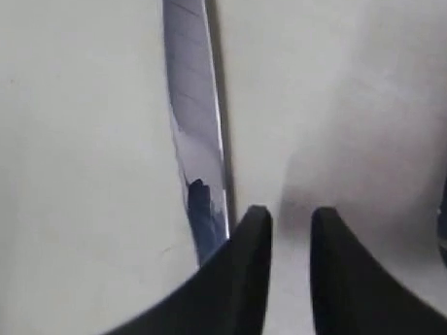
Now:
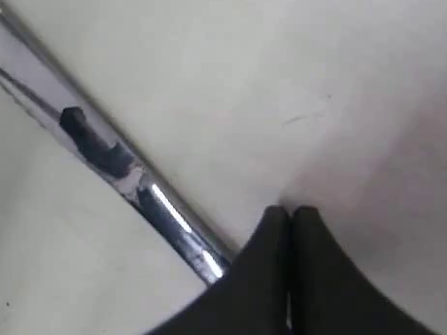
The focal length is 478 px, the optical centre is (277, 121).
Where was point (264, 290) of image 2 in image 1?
on the gripper
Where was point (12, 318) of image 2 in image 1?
out of view
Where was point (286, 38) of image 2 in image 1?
[143, 187]
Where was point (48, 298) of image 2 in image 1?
out of view
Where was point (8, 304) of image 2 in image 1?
out of view
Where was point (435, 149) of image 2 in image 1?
hidden
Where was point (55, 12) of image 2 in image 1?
out of view
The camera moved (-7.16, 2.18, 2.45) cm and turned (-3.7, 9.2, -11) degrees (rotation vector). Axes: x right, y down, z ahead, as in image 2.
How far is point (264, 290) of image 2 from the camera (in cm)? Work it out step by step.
Same point in image 1: it moves with the camera, so can't triangulate
Estimated depth ≈ 7.7 cm
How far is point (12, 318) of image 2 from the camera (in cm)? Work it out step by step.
Same point in image 1: out of view, so can't triangulate
Estimated depth ≈ 16.1 cm
